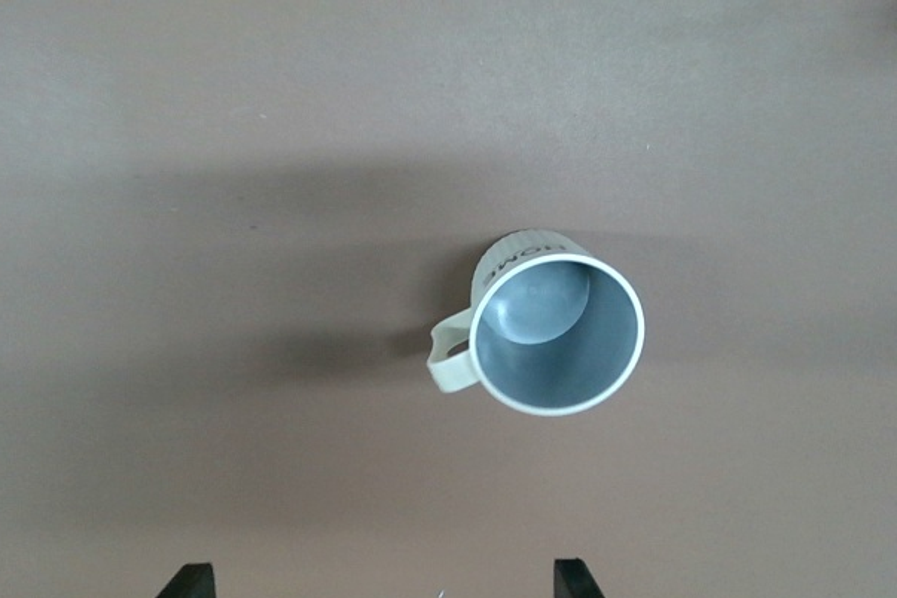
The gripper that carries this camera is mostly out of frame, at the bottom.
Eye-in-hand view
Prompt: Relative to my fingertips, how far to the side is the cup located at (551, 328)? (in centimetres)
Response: Something like 9.5 cm to the right.

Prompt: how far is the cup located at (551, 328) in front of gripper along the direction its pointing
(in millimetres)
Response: It's 216 mm.

